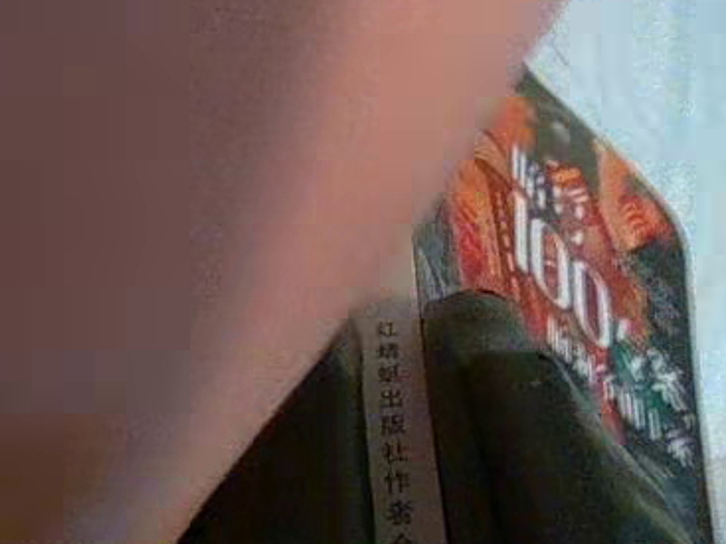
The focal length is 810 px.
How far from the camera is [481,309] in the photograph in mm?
85

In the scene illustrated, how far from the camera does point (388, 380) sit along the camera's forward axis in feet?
0.267

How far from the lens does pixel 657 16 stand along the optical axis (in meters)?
0.285

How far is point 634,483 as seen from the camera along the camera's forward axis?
0.207ft

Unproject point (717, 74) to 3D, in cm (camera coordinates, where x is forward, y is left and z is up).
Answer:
(31.8, -13.7, 7.7)

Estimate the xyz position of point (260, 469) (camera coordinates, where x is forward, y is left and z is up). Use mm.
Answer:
(62, 8, -15)

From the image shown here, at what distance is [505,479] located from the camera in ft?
0.205

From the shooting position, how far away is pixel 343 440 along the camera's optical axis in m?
0.065

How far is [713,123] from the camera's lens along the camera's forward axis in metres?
0.311

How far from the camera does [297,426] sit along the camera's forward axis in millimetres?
66

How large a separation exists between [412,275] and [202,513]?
0.045 m

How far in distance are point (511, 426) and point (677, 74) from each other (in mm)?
263

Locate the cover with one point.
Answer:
(576, 256)

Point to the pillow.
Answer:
[80, 78]
